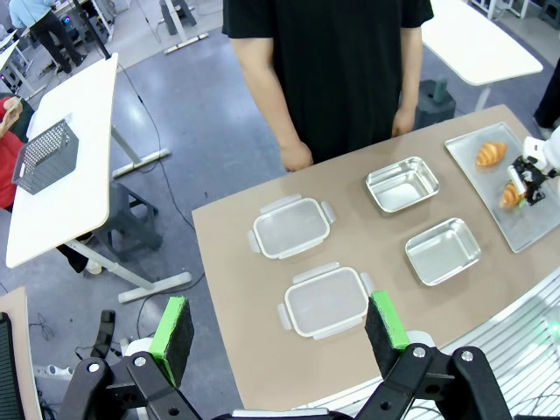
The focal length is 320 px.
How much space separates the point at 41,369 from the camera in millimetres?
865

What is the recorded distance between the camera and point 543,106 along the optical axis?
66.92 inches

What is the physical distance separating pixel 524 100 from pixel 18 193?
354.3 cm

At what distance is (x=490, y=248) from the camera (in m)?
0.726

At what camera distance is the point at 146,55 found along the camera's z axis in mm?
3027

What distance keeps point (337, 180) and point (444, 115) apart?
1.125 m

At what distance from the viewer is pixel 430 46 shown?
1.145 m

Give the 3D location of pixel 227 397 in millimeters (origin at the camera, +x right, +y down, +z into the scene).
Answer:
(-270, 934, 1421)

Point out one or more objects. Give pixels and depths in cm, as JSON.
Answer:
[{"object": "containers", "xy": [402, 184], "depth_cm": 85.3}]

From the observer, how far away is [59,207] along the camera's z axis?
1017 mm

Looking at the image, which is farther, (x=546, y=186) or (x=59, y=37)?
(x=59, y=37)

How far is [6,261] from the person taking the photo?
3.117 ft

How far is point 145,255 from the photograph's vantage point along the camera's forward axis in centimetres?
187.6

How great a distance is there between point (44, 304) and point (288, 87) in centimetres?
226.9

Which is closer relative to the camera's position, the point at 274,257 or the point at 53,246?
the point at 274,257

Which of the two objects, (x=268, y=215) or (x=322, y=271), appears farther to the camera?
(x=268, y=215)

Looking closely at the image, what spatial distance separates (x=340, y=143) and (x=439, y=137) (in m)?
0.329

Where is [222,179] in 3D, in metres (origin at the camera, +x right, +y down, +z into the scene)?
(-0.372, -0.227, 2.036)
